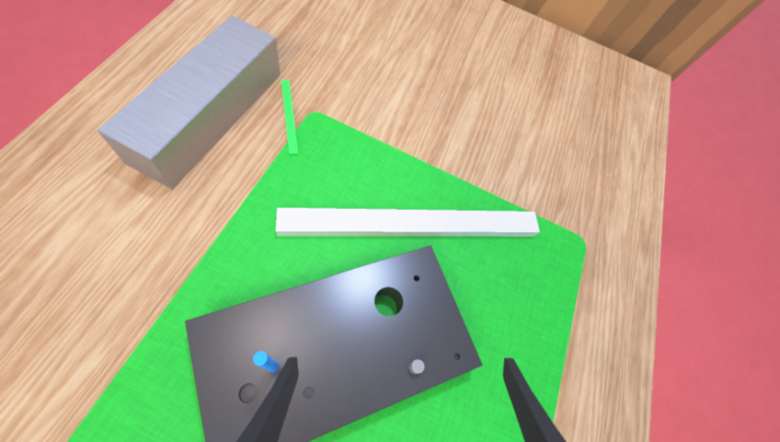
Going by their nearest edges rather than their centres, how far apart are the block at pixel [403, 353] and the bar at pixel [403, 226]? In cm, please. 1.8
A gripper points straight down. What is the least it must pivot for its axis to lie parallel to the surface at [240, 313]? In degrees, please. 90
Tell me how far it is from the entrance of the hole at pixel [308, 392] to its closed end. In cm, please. 0.3
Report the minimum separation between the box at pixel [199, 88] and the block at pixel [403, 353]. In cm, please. 12.1
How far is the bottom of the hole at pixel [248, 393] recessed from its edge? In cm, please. 0.5
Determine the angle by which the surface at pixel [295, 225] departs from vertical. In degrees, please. 90
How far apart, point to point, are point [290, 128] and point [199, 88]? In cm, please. 8.3
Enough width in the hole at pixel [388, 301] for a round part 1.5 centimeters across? yep
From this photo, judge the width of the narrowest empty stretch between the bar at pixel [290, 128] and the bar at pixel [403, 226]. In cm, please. 6.0
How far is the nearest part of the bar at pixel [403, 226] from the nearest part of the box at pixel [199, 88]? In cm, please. 8.7
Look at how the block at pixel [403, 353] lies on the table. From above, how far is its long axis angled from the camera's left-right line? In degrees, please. 21
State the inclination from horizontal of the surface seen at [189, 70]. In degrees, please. 0
